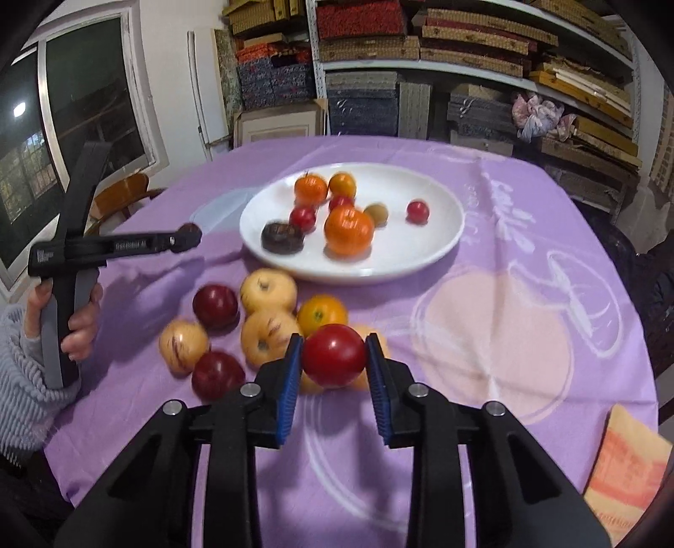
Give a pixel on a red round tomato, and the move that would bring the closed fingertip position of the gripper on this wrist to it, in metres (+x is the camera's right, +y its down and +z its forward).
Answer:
(334, 355), offset (-0.001, -0.004, -0.025)

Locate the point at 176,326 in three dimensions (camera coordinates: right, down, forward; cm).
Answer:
(-12.0, 3.8, 17.1)

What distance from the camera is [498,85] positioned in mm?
847

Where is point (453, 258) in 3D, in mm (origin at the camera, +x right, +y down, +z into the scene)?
(127, -21, 251)

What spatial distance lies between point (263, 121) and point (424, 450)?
1.662 metres

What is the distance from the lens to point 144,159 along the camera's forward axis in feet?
3.494

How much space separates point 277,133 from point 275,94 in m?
0.310

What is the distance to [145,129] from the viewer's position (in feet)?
3.206

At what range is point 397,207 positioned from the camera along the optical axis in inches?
12.64

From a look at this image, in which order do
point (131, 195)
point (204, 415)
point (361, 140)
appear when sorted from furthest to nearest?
1. point (131, 195)
2. point (361, 140)
3. point (204, 415)

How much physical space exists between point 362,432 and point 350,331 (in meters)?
0.077

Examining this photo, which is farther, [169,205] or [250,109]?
[250,109]

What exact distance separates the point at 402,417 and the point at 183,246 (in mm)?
241

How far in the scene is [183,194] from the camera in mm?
490

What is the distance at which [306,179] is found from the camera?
32.0 cm

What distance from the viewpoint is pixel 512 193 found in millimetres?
368

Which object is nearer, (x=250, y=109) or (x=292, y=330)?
(x=292, y=330)

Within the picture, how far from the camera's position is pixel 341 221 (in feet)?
0.756
